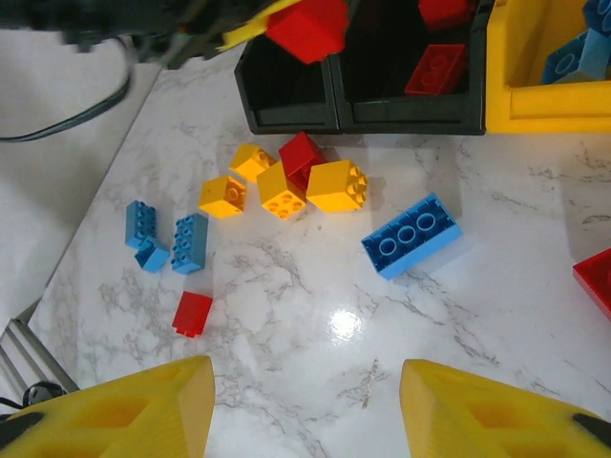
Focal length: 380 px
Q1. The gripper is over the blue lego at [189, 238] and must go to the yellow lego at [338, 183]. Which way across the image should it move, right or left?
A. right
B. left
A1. A.

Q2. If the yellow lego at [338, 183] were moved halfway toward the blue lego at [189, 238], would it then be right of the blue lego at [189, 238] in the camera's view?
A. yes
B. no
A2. A.

